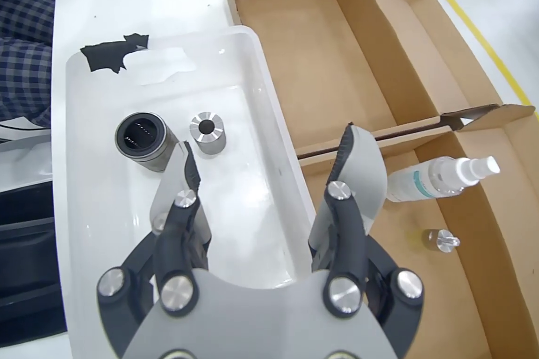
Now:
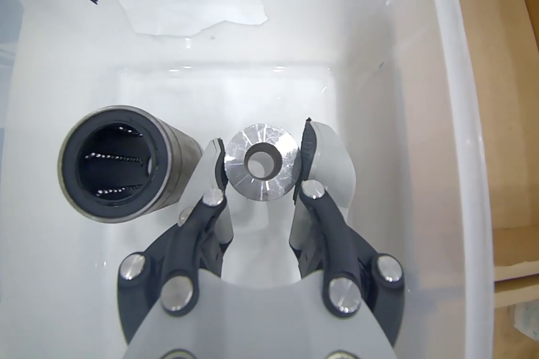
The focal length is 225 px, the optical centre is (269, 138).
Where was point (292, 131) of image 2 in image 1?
[226, 120]
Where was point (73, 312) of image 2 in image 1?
[117, 244]
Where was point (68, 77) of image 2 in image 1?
[99, 113]
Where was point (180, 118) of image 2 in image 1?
hidden
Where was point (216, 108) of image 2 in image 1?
[181, 118]
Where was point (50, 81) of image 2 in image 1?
[95, 114]
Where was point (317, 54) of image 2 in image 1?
[230, 79]
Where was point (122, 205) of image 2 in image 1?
[147, 149]
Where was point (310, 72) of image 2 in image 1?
[229, 89]
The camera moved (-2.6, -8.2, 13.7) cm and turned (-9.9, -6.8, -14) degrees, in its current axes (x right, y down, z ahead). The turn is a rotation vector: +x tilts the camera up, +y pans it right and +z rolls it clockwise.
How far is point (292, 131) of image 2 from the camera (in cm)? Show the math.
Match in image 1: (226, 120)
Lens distortion: small
Corrected for the turn = (226, 120) rotated by (9.9, 6.8, 14) degrees = (263, 74)
Disparity in y = 74 - 131 = -57 px
Pixels from centre = 74 - 138 = -64 px
Depth = (focal length * move down - pixels from centre * move ahead) / disparity = (225 * (-8.2) - (-64) * 13.7) / (-57) = (-1845 - (-876.8)) / (-57) = -968.2 / (-57) = 17.0 cm
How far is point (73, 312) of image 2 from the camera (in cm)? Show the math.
Match in image 1: (117, 244)
Lens distortion: too large to triangulate
Depth: about 13.4 cm
